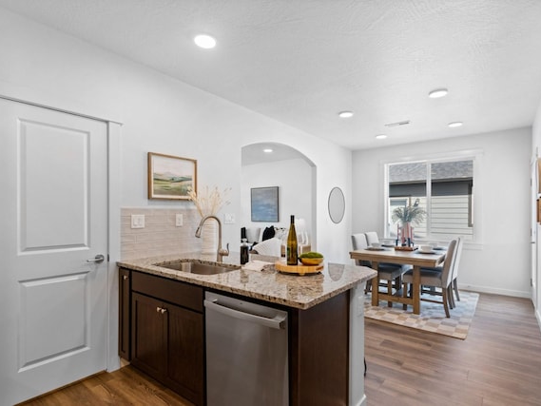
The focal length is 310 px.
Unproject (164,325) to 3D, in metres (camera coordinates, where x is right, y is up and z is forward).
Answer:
(-0.70, -0.82, 2.10)

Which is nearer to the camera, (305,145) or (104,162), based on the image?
(104,162)

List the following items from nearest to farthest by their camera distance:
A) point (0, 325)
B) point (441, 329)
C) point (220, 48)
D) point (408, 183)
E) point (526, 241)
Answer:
point (0, 325) < point (220, 48) < point (441, 329) < point (526, 241) < point (408, 183)

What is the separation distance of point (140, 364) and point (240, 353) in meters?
1.10

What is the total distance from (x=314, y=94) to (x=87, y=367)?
3170mm

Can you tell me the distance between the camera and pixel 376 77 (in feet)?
9.51

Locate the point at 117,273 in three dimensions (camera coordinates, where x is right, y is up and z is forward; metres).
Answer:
(-1.22, -0.56, 2.50)

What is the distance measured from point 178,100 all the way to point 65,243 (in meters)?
1.57

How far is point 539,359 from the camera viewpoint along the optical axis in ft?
8.87

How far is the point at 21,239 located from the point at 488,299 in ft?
18.3

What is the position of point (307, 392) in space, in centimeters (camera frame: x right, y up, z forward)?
(18, -90, 150)

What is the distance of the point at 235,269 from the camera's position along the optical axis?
2316mm

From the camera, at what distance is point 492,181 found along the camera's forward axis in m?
4.92

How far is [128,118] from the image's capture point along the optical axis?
2.59 metres

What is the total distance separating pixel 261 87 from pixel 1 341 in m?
2.83

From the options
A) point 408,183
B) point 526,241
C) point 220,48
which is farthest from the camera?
point 408,183

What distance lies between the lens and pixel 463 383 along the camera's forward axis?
2.34m

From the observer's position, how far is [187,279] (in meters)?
1.89

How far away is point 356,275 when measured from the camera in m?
1.96

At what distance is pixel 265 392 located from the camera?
1544mm

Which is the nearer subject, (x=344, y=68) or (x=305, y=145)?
(x=344, y=68)

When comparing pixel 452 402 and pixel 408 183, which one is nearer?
pixel 452 402

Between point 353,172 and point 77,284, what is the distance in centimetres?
527
